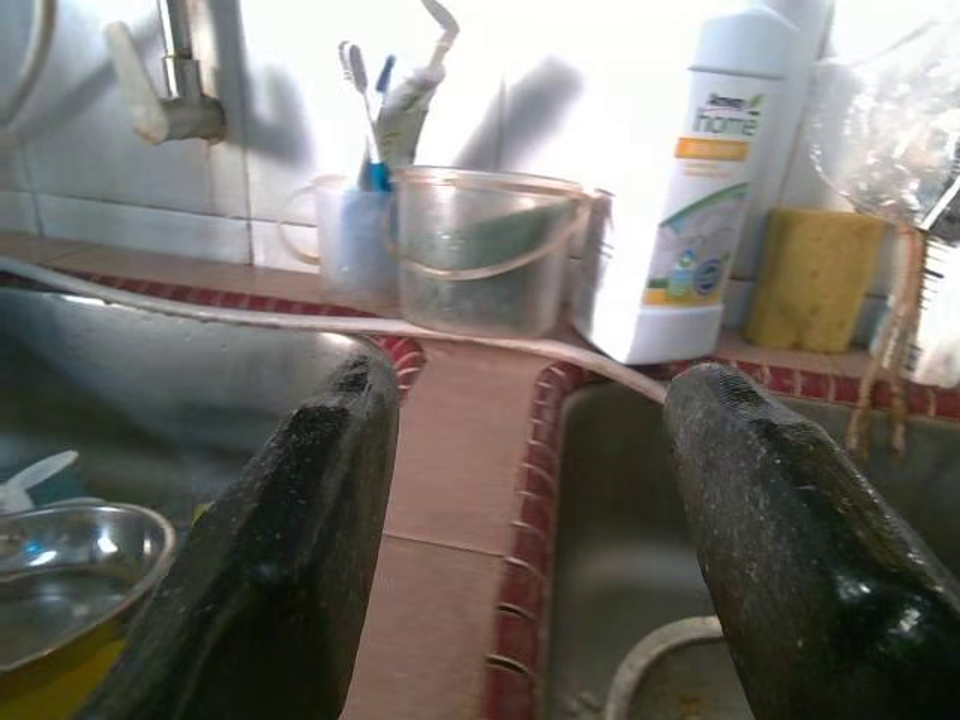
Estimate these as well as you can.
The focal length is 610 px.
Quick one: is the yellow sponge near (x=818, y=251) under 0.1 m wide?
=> yes
